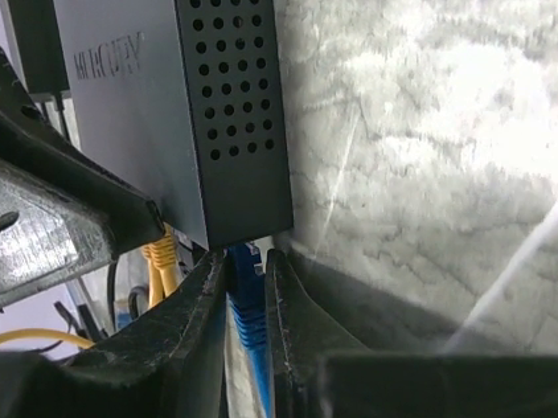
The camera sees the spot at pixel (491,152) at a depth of 0.082 metres.
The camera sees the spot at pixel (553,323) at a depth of 0.079 metres.
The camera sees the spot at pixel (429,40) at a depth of 0.087 metres.
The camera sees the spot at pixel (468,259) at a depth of 0.091 metres.
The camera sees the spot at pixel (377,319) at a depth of 0.118 metres.
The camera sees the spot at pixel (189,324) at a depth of 0.091 metres.
